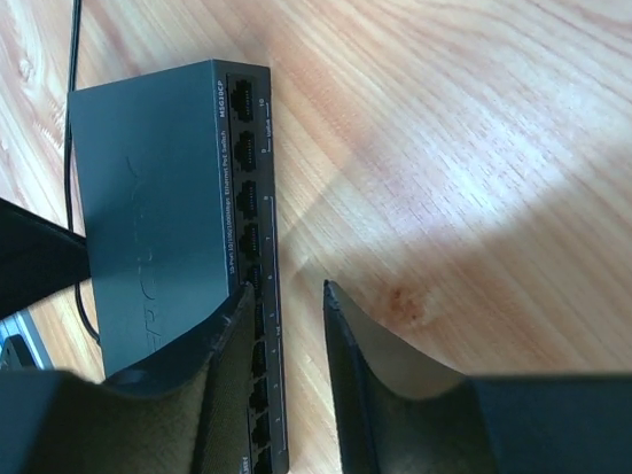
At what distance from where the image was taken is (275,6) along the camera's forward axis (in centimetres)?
14.3

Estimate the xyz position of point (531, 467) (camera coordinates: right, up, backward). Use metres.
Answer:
(0.015, -0.016, -0.031)

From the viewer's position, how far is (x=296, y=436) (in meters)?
0.176

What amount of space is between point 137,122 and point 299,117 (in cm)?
6.2

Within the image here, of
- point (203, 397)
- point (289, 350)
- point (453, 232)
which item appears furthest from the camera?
point (289, 350)

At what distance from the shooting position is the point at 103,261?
19.4cm

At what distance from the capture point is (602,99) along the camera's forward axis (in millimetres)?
97

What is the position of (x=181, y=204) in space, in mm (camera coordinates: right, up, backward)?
(-46, 11, -152)

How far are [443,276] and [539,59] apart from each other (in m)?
0.059

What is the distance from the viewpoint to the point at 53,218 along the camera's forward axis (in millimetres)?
282

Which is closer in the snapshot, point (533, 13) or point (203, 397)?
point (203, 397)

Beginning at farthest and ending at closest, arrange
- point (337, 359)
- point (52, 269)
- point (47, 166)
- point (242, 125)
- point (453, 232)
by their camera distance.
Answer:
point (47, 166) → point (52, 269) → point (242, 125) → point (453, 232) → point (337, 359)

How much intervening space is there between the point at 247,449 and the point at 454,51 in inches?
5.74

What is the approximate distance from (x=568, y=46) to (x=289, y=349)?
128mm

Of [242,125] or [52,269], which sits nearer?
[242,125]

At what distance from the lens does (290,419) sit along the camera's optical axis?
17.6cm

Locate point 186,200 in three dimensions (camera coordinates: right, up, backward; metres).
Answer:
(-0.044, 0.013, -0.150)

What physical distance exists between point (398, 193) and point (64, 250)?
0.153 m

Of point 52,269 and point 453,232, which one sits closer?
point 453,232

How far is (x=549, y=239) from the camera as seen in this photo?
0.108 m

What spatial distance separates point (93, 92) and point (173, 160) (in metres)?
0.057

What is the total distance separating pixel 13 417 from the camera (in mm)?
31

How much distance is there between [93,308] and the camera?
0.882 feet
